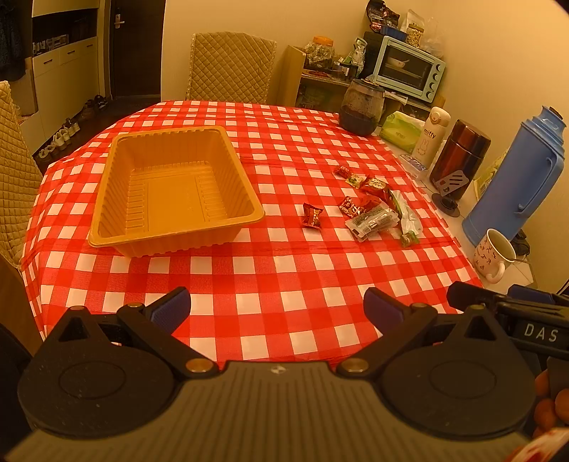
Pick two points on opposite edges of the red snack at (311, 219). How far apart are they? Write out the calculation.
Actual span ≈ 3.5 cm
Endpoints: (310, 227), (313, 206)
Span in pixels = √((313 − 310)² + (227 − 206)²) = 21 px
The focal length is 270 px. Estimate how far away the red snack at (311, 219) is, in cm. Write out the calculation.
Depth = focal length × actual span ÷ span in pixels = 270 × 3.5 ÷ 21 = 45.0 cm
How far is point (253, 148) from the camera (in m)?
0.580
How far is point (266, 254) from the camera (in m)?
0.369
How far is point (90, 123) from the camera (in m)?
2.119
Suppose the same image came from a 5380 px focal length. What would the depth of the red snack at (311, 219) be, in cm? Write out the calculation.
Depth = focal length × actual span ÷ span in pixels = 5380 × 3.5 ÷ 21 = 896.7 cm
